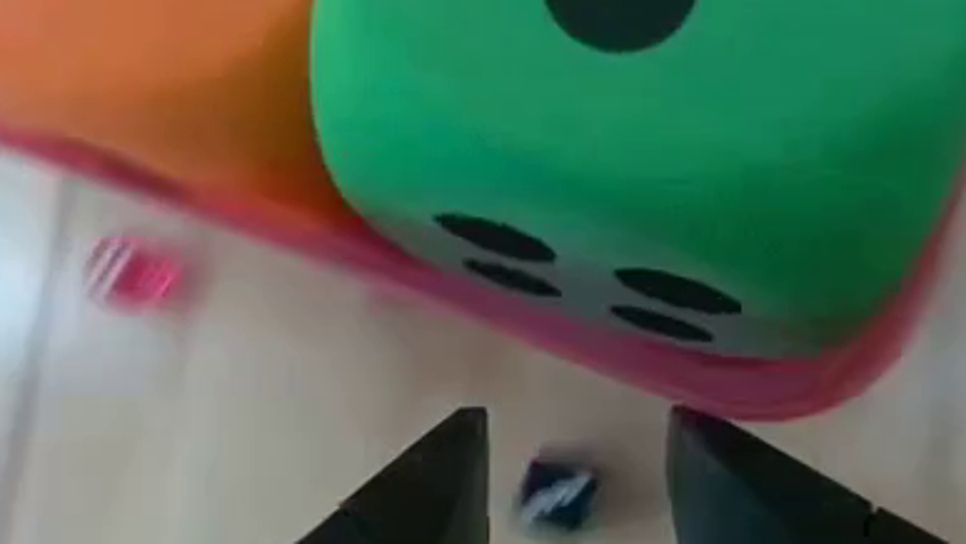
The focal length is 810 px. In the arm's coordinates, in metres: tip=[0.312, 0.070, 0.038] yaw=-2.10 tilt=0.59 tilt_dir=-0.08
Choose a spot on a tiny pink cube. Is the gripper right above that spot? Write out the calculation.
Tiny pink cube: pixel (133, 280)
Going straight down, the gripper lands at: (639, 436)
Gap right in the picture ≈ -0.122 m
Gap up in the picture ≈ 0.039 m
Picture right, in the arm's axes = (cos(yaw), sin(yaw)) = (cos(-2.10), sin(-2.10)) = (-0.505, -0.863)
Picture up, in the arm's axes = (-sin(yaw), cos(yaw)) = (0.863, -0.505)
Move = gap right * picture right + gap up * picture up = -0.122 * (-0.505, -0.863) + 0.039 * (0.863, -0.505) = (0.095, 0.086) m
Target = tip + move = (0.312, 0.070) + (0.095, 0.086) = (0.407, 0.156) m
Length of the move = sqrt(0.095^2 + 0.086^2) = 0.128 m
Lined up (within 0.02 m)? 0.128 >= 0.02, so no
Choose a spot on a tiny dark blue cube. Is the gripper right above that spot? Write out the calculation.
Tiny dark blue cube: pixel (557, 492)
Going straight down, the gripper lands at: (639, 436)
Gap right in the picture ≈ -0.016 m
Gap up in the picture ≈ -0.010 m
Picture right, in the arm's axes = (cos(yaw), sin(yaw)) = (cos(-2.10), sin(-2.10)) = (-0.505, -0.863)
Picture up, in the arm's axes = (-sin(yaw), cos(yaw)) = (0.863, -0.505)
Move = gap right * picture right + gap up * picture up = -0.016 * (-0.505, -0.863) + (-0.010) * (0.863, -0.505) = (-0.001, 0.019) m
Target = tip + move = (0.312, 0.070) + (-0.001, 0.019) = (0.311, 0.089) m
Length of the move = sqrt((-0.001)^2 + 0.019^2) = 0.019 m
Lined up (within 0.02 m)? 0.019 < 0.02, so yes
